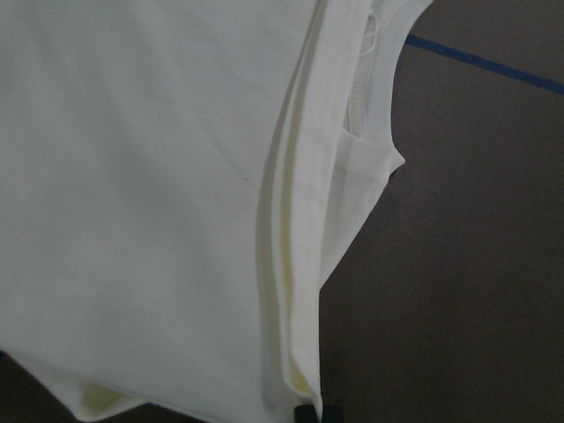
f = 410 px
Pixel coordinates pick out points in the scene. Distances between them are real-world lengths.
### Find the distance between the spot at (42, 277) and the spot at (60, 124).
89 mm

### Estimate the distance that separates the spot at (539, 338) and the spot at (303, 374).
138 mm

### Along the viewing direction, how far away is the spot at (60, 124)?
232 mm

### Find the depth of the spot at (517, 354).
214 mm

